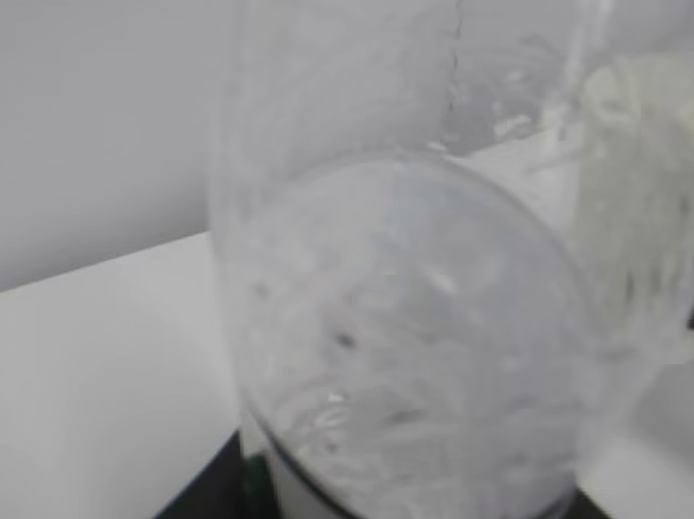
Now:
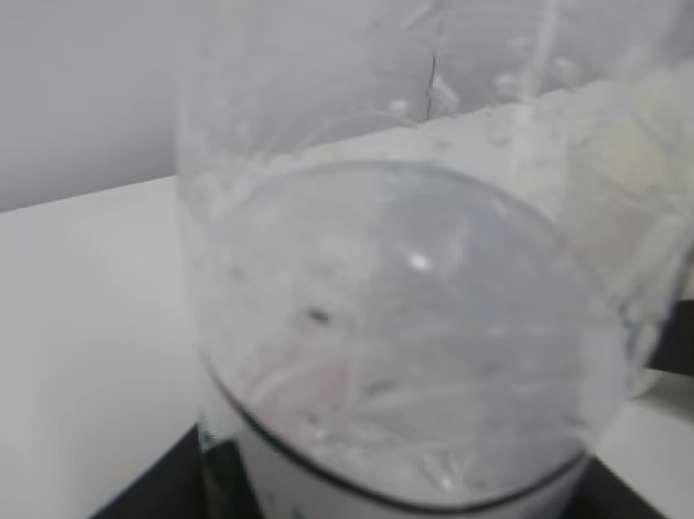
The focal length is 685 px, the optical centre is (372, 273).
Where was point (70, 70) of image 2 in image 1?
[117, 148]
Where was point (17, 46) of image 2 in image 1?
[70, 133]
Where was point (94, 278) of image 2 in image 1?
[146, 343]
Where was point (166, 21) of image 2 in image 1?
[201, 97]
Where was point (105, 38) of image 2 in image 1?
[147, 117]
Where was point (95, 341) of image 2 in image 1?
[151, 406]
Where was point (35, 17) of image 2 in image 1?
[85, 106]
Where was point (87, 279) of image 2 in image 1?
[140, 345]
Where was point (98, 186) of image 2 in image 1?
[143, 246]
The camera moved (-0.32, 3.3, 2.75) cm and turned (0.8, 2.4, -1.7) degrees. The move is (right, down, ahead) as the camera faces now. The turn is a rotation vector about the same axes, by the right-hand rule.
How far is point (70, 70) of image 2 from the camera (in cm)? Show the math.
Match in image 1: (117, 148)
Lens distortion: small
With the camera's turn undone = (117, 148) rotated by (-0.8, -2.4, 1.7) degrees = (88, 148)
Parallax in y = 148 − 70 = 78 px
Pixels from centre = 148 − 273 = -125 px
Depth = (focal length × move down − pixels from centre × move ahead) ÷ parallax = (685 × 3.3 − (-125) × 2.75) ÷ 78 = (2260.5 − (-343.75)) ÷ 78 = 2604.25 ÷ 78 = 33.4 cm
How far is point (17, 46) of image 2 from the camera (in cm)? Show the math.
Match in image 1: (70, 133)
Lens distortion: small
With the camera's turn undone = (70, 133) rotated by (-0.8, -2.4, 1.7) degrees = (40, 131)
Parallax in y = 131 − 46 = 85 px
Pixels from centre = 131 − 273 = -142 px
Depth = (focal length × move down − pixels from centre × move ahead) ÷ parallax = (685 × 3.3 − (-142) × 2.75) ÷ 85 = (2260.5 − (-390.5)) ÷ 85 = 2651 ÷ 85 = 31.2 cm
